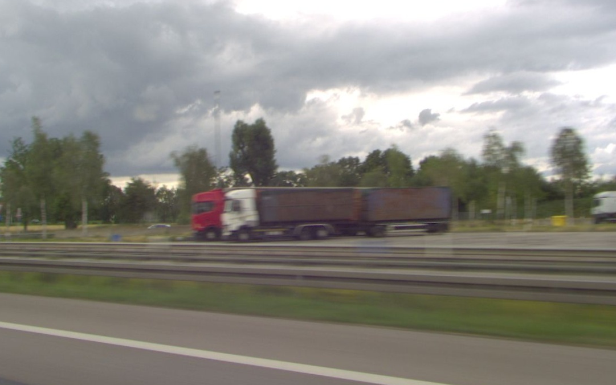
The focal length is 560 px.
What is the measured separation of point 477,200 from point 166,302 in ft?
206

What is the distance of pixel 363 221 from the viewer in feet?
148

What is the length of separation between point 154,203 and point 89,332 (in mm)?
72580

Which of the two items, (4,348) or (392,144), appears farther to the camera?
(392,144)

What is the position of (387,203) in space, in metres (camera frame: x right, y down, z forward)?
(6.13, 0.85, 43.47)

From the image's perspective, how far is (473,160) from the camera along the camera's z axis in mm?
67793

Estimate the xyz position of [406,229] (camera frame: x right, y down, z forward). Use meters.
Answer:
(7.61, 2.79, 43.93)

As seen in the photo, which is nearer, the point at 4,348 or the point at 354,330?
the point at 4,348

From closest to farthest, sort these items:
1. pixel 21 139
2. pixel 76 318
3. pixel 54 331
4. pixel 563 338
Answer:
pixel 563 338
pixel 54 331
pixel 76 318
pixel 21 139

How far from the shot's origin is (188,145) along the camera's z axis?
53.8 metres

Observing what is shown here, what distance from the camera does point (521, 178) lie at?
193 ft

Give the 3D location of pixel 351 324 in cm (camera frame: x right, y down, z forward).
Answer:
(69, 200, 870)

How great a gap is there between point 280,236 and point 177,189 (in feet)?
52.1

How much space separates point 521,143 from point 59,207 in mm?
54345

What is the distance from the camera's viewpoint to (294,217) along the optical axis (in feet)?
137

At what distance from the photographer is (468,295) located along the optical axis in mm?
8350

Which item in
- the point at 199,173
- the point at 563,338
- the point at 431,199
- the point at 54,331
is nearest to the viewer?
the point at 563,338

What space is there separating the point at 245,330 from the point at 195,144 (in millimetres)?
47338

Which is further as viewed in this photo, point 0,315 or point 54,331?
point 0,315

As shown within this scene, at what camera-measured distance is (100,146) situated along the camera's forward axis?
50.9 m

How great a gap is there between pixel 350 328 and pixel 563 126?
48440 mm

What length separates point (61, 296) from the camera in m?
12.1

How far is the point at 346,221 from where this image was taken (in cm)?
4343
